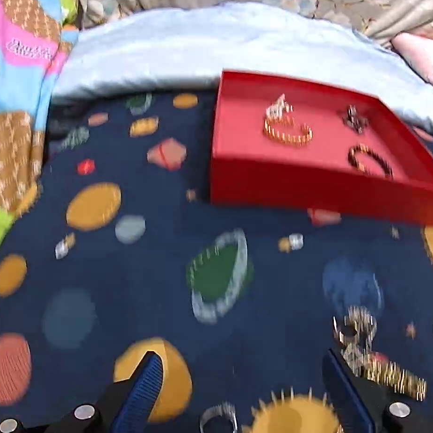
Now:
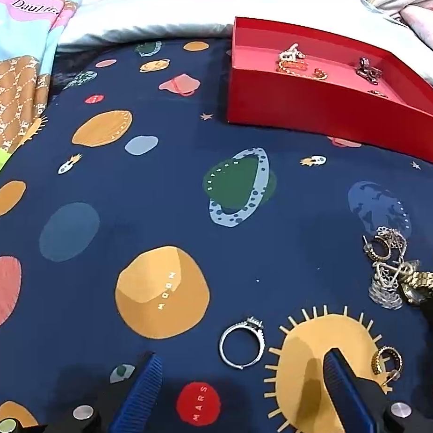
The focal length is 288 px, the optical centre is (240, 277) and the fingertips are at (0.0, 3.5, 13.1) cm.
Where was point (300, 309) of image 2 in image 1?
[269, 390]
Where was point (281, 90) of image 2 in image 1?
[261, 176]
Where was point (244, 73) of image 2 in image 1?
[224, 162]
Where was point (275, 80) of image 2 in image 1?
[255, 166]
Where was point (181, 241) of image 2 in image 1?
[168, 334]
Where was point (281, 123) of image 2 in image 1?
[262, 203]
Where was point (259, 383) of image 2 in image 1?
out of view
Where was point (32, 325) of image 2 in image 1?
[44, 402]
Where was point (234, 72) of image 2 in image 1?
[214, 161]
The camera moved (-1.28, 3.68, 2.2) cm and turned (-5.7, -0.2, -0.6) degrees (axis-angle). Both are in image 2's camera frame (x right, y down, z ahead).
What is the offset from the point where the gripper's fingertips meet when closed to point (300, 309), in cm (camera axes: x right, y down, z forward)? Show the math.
Match in image 1: (269, 390)
Lens distortion: too large to triangulate
Estimated depth: about 14.0 cm
Right of the camera = (x - centre x) * depth / focal length = (300 - 240) * 14.0 / 288 = 2.9 cm
Down from the camera = (y - centre y) * depth / focal length = (309 - 277) * 14.0 / 288 = 1.6 cm
Offset = (right, down, depth) - fingertips = (2.9, 1.6, 14.0) - (0.0, 3.5, 13.1) = (2.9, -1.9, 0.9) cm
If I closed now, would that point be between the fingertips? maybe
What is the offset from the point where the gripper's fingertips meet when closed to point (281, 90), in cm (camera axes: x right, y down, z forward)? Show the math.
Match in image 1: (261, 176)
Lens distortion: too large to triangulate
Estimated depth: about 17.4 cm
Right of the camera: about 2.9 cm
Down from the camera: about -13.4 cm
Offset = (right, down, depth) - fingertips = (2.9, -13.4, 17.4) - (0.0, 3.5, 13.1) = (2.9, -16.9, 4.3) cm
If I closed now, would that point be between the fingertips? no
